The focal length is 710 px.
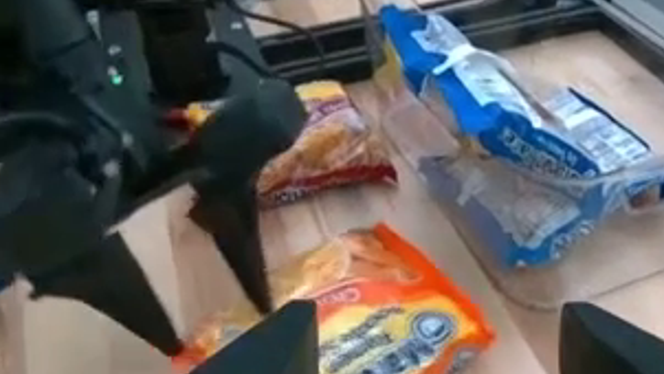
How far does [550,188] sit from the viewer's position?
14.36 inches

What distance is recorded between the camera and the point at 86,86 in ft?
0.977

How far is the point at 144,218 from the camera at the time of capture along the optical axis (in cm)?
47.4

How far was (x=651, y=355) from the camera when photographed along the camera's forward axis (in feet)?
0.266

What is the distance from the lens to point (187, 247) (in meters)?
0.449

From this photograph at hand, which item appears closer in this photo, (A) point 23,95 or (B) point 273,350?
(B) point 273,350

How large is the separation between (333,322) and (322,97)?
19.5 cm

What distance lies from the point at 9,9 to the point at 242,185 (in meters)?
0.115

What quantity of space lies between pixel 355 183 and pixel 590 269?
16.2cm

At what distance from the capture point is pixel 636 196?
36.5 centimetres

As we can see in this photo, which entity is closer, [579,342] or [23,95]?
[579,342]

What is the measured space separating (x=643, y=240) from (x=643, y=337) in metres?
0.367

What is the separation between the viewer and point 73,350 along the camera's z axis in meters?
0.392

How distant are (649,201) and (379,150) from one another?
178mm

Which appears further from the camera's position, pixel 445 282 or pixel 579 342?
pixel 445 282

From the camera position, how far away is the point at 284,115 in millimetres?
303

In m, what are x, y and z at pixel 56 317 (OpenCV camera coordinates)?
(-0.156, 0.074, 0.412)

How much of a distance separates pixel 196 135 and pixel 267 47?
0.296 m

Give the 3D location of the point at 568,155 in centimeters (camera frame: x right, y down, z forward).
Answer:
(11.7, -1.6, 35.0)

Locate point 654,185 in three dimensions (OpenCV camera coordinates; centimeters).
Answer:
(16.3, -0.1, 35.4)

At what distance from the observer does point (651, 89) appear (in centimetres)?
55.1

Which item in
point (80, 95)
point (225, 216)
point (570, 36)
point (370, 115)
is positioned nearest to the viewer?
point (80, 95)

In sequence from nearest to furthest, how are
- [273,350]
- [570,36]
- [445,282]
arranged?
1. [273,350]
2. [445,282]
3. [570,36]
